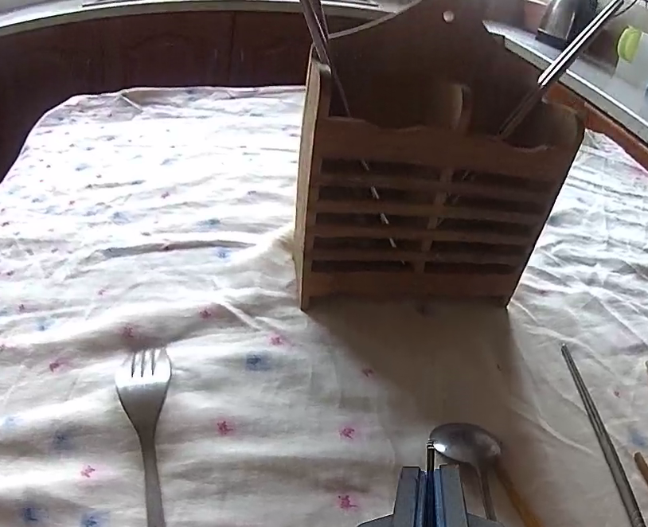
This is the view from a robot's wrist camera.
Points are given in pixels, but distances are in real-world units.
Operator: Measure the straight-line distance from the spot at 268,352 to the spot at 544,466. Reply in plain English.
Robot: Estimated: 0.157 m.
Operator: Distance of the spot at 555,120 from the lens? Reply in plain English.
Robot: The depth is 0.259 m.
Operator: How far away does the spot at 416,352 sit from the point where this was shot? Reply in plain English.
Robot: 0.271 m.
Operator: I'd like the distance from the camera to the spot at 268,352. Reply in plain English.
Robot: 0.260 m, roughly.
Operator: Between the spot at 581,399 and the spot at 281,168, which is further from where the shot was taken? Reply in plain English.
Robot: Farther: the spot at 281,168
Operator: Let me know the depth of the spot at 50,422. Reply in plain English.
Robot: Approximately 0.210 m.
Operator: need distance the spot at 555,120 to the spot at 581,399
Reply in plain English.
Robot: 0.168 m or so.
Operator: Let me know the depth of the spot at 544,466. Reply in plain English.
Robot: The spot at 544,466 sits about 0.212 m away.
